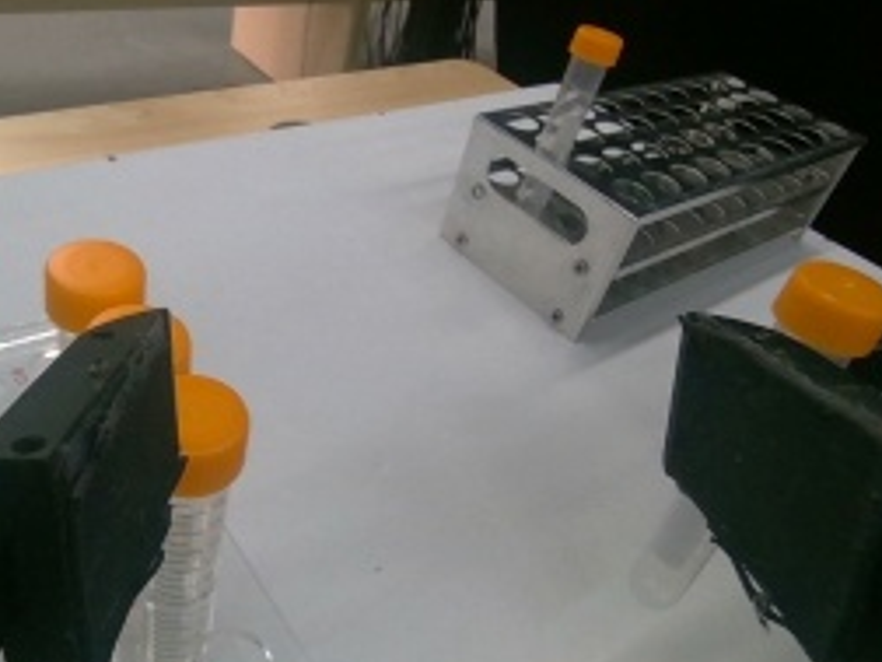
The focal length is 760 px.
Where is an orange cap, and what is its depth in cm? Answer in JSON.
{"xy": [834, 306], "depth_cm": 15.4}
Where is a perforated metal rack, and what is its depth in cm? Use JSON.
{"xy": [705, 166], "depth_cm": 37.8}
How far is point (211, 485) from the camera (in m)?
0.133
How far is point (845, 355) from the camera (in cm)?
15.7
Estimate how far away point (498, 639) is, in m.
0.247
